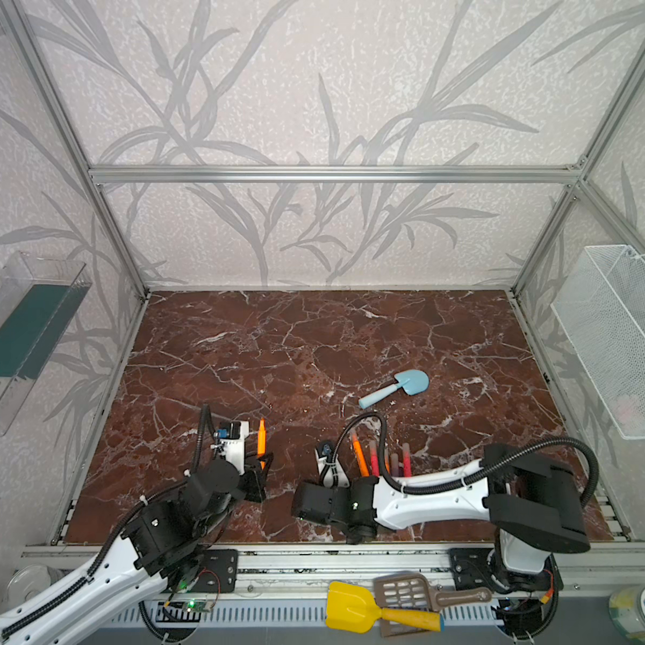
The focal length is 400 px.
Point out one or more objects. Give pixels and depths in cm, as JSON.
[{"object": "aluminium cage frame", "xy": [348, 558], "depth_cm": 77.9}]
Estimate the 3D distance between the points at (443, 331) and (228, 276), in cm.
67.7
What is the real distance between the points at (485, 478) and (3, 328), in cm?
82.2
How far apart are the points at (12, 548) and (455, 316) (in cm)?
116.7
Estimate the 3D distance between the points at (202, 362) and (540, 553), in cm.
83.3
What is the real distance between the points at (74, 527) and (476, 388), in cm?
96.5
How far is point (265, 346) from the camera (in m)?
1.100
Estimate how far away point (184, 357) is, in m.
1.078
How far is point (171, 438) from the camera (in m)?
0.930
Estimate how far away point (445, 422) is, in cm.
95.9
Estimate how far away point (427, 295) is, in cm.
123.2
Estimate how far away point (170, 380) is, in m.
1.033
